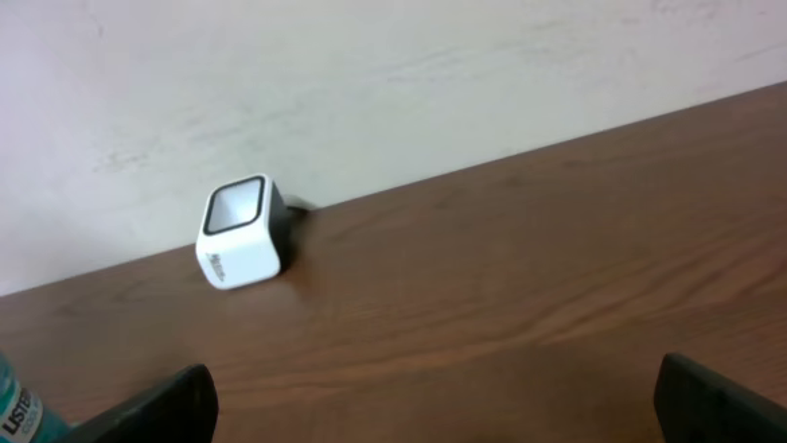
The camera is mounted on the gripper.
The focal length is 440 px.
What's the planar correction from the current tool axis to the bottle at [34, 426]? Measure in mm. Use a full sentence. To line the gripper up with the bottle at [34, 426] in its own frame, it should move 251 mm left and 152 mm down.
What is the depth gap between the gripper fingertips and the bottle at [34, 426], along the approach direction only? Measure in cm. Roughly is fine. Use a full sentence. Along the gripper's pointing direction, the bottle at [34, 426] lies ahead of the fingertips by 13 cm.
